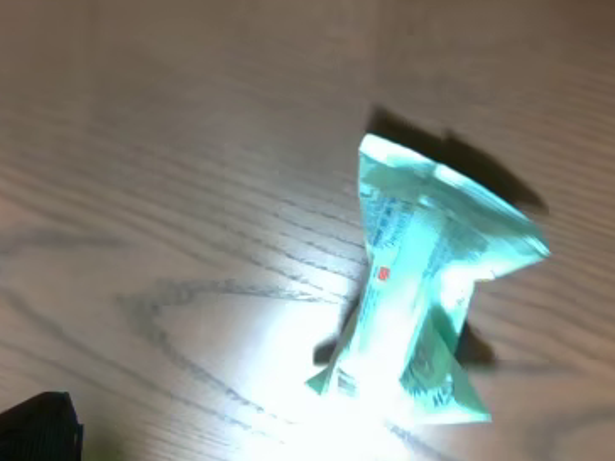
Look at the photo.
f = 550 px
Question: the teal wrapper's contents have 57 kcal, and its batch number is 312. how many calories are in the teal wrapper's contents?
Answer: 57 kcal

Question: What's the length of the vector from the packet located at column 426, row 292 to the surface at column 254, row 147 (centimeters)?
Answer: 10 centimetres

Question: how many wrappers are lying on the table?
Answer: there is just one.

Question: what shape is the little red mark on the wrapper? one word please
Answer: square

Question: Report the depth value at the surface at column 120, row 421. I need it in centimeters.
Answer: 30 centimetres

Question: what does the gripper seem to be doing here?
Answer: it seems to be moving in to pick something up off the wooden surface.

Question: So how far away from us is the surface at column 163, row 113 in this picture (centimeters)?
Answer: 25 centimetres

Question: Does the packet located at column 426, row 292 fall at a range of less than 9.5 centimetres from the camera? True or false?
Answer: false

